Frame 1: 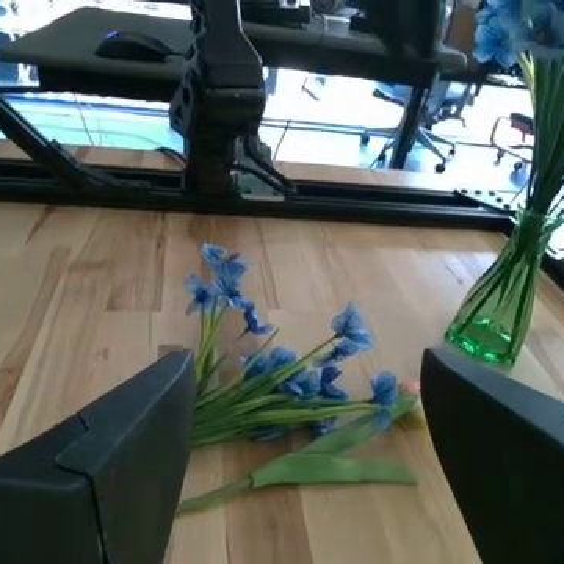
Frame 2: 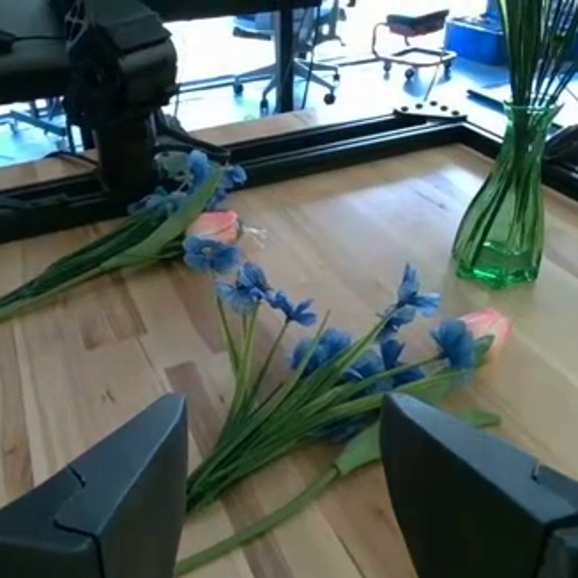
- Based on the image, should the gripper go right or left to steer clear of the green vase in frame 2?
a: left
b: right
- a: left
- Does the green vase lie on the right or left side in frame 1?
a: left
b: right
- b: right
